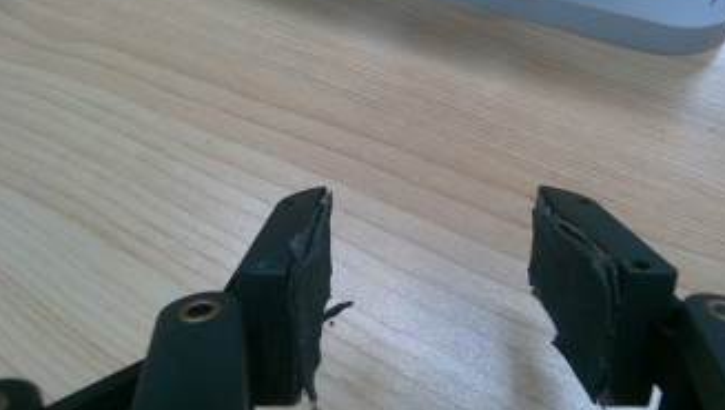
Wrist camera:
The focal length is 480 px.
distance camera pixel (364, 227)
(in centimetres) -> The camera is 15.3 cm from pixel (364, 227).
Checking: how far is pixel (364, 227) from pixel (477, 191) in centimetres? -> Best guess: 3.8 cm.
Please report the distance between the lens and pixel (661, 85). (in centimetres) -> It's roughly 16.4 cm from the lens.
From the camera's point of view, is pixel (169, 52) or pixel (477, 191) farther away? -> Looks like pixel (169, 52).
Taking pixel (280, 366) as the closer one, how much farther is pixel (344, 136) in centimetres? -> About 10.2 cm further away.
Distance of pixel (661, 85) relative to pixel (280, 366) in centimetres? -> They're about 16.4 cm apart.
